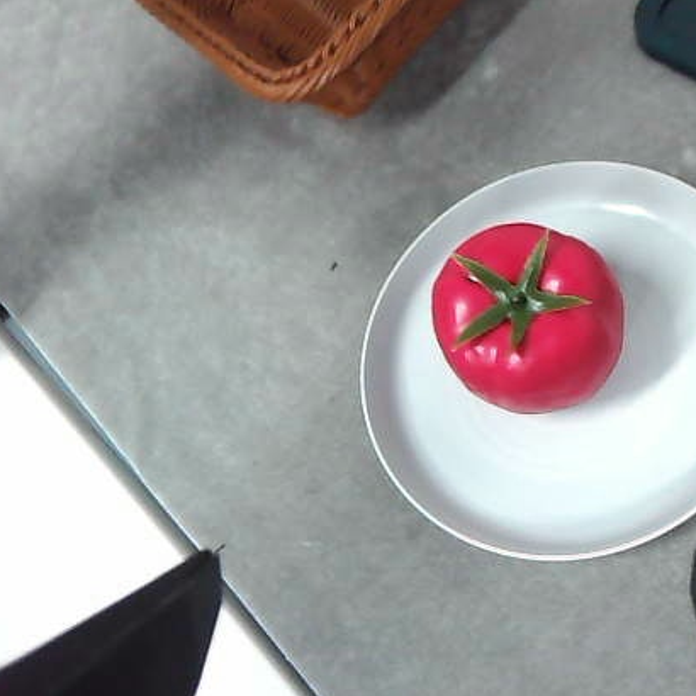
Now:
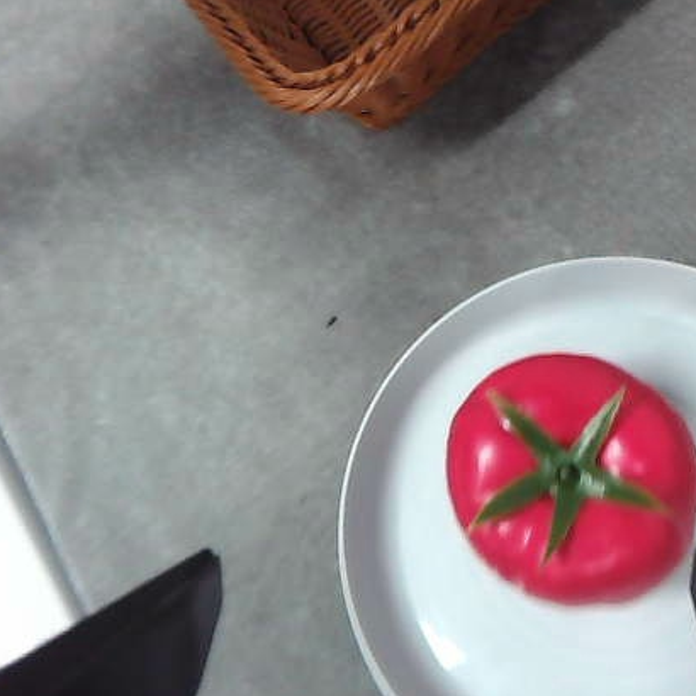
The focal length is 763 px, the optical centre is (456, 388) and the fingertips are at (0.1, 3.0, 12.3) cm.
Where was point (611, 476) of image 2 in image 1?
[549, 295]
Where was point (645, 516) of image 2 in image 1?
[577, 317]
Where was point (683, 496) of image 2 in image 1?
[606, 305]
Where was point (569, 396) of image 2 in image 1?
[512, 247]
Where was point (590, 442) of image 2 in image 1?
[531, 275]
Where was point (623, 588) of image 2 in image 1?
[577, 384]
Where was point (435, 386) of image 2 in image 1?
[422, 288]
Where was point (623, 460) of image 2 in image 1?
[556, 282]
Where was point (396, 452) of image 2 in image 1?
[400, 337]
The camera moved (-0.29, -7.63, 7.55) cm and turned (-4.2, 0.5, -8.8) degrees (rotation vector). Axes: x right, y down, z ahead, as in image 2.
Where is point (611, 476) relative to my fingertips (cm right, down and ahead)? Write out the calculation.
Same point in image 1: (549, 295)
Lens distortion: small
With the camera's turn undone = (549, 295) rotated by (4.2, -0.5, 8.8) degrees = (561, 253)
Shift in y = 253 - 476 = -223 px
Pixels from centre = 253 - 388 = -135 px
Depth = (focal length × move down - pixels from centre × move ahead) / shift = (763 × (-7.63) - (-135) × 7.55) / (-223) = (-5821.69 - (-1019.25)) / (-223) = -4802.44 / (-223) = 21.5 cm
Right of the camera = (x - centre x) × depth / focal length = (611 - 456) × 21.5 / 763 = 4.4 cm
Down from the camera = (y - centre y) × depth / focal length = (476 - 388) × 21.5 / 763 = 2.5 cm
From the fingertips = (right, down, depth) - fingertips = (4.4, 2.5, 21.5) - (0.1, 3.0, 12.3) = (4.3, -0.5, 9.2) cm
Is that point where the fingertips would close? no
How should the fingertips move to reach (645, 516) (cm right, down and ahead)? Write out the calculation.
Same point in image 1: (577, 317)
Lens distortion: small
With the camera's turn undone = (577, 317) rotated by (4.2, -0.5, 8.8) degrees = (585, 280)
Shift in y = 280 - 516 = -236 px
Pixels from centre = 280 - 388 = -108 px
Depth = (focal length × move down - pixels from centre × move ahead) / shift = (763 × (-7.63) - (-108) × 7.55) / (-236) = (-5821.69 - (-815.4)) / (-236) = -5006.29 / (-236) = 21.2 cm
Right of the camera = (x - centre x) × depth / focal length = (645 - 456) × 21.2 / 763 = 5.3 cm
Down from the camera = (y - centre y) × depth / focal length = (516 - 388) × 21.2 / 763 = 3.6 cm
From the fingertips = (right, down, depth) - fingertips = (5.3, 3.6, 21.2) - (0.1, 3.0, 12.3) = (5.2, 0.6, 8.9) cm
Is that point where the fingertips would close? no
